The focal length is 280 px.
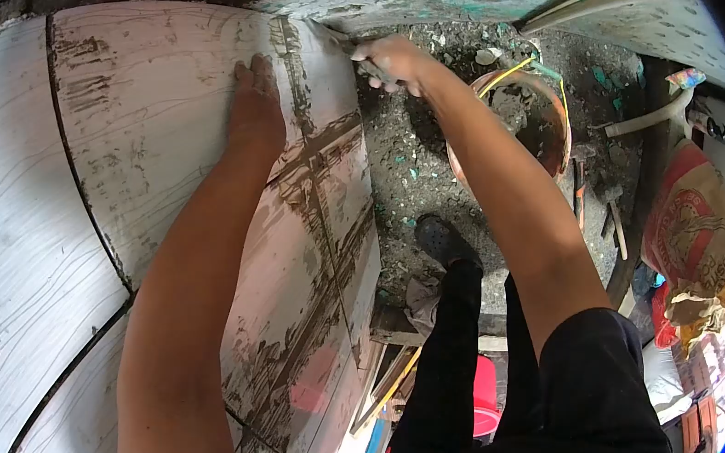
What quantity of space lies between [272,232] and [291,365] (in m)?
0.223

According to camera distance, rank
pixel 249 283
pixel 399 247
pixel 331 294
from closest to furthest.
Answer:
pixel 249 283 < pixel 331 294 < pixel 399 247

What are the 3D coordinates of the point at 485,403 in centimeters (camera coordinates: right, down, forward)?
(53.6, 72.6, 93.6)

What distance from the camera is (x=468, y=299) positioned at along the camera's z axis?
0.679m

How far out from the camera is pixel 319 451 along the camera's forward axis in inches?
19.69

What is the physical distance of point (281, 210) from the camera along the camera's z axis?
39.2 cm

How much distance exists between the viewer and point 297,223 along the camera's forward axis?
0.436m

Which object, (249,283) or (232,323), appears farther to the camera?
(249,283)

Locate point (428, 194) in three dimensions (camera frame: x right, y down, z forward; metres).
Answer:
(0.194, -0.094, 0.815)

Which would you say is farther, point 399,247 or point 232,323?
point 399,247

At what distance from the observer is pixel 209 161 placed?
0.253 meters

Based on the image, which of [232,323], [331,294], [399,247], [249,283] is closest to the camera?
[232,323]

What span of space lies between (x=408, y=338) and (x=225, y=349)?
0.789 metres

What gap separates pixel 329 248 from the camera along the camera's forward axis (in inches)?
21.90

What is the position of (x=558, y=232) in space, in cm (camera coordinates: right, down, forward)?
(17.3, 0.3, 20.6)

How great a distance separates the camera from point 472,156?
10.09 inches

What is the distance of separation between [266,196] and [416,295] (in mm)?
718

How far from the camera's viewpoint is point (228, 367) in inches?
10.85

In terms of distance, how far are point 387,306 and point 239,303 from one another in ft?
2.702

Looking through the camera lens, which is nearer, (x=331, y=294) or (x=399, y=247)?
(x=331, y=294)

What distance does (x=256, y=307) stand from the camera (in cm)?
33.4

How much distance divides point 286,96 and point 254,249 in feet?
0.770

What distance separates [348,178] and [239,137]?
424 millimetres
